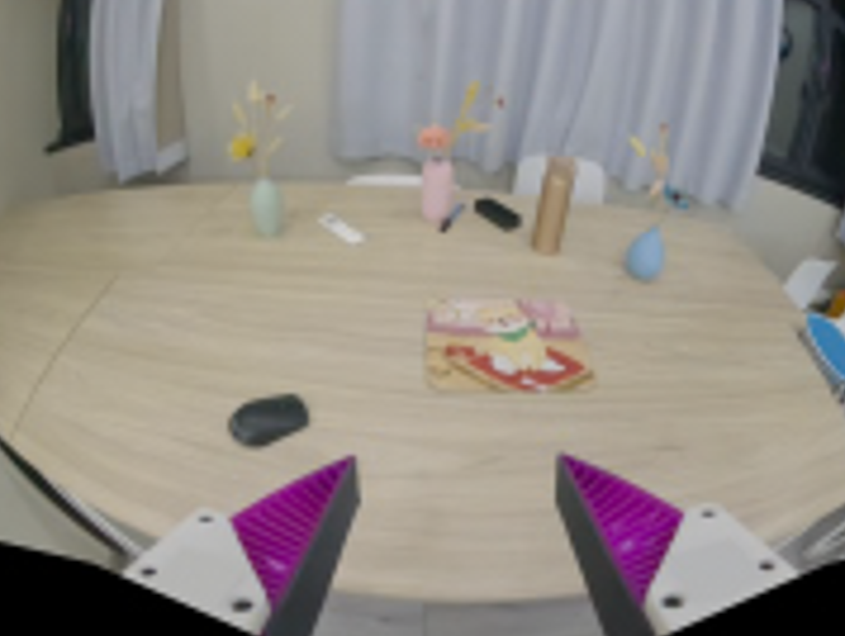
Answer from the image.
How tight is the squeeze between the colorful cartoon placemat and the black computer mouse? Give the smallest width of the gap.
18.0 cm
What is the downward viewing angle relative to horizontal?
41°
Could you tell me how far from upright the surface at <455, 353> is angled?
90°
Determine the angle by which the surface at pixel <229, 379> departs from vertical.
90°
